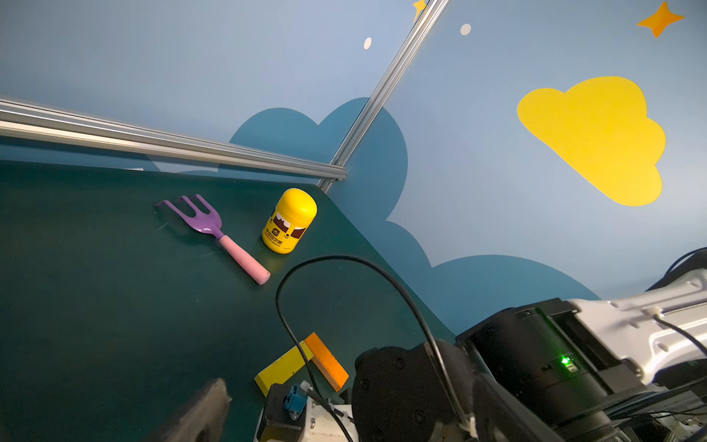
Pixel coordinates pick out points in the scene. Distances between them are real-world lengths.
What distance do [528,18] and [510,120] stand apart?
20.4 cm

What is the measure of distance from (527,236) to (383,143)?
45.6 cm

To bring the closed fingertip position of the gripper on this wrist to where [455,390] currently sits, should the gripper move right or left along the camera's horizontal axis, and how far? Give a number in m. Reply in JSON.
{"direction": "right", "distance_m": 0.057}

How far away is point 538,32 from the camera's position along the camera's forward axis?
562 mm

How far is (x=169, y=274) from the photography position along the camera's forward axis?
13.12 inches

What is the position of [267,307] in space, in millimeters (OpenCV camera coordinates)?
(-129, 106, 391)

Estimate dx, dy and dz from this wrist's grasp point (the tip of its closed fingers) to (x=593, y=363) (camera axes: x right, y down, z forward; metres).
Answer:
(0.170, 0.032, 0.076)

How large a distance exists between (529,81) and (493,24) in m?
0.16

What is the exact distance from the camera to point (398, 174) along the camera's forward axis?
0.75 metres

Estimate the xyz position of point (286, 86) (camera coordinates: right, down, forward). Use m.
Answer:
(-0.132, -0.294, 0.519)

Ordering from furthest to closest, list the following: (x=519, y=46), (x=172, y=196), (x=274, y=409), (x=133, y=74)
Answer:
(x=519, y=46)
(x=172, y=196)
(x=133, y=74)
(x=274, y=409)

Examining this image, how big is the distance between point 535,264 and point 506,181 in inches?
8.20

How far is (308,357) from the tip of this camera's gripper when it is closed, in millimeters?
297

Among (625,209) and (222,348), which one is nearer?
(222,348)

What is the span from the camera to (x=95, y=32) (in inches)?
11.84

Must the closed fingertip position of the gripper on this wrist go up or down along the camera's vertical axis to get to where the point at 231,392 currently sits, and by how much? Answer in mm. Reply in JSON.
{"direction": "down", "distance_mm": 119}

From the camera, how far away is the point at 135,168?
16.57 inches

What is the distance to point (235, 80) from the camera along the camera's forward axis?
1.454ft

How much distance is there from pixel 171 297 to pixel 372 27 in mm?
644

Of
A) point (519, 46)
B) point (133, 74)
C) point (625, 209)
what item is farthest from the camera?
point (519, 46)

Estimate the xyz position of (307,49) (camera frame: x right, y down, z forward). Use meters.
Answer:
(-0.085, -0.349, 0.496)

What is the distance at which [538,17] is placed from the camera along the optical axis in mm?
559

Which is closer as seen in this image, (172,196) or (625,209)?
(172,196)

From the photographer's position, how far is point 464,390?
5.35 inches

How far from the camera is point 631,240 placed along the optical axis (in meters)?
0.54

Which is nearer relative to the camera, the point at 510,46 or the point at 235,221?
the point at 235,221

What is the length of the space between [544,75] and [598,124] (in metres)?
0.15
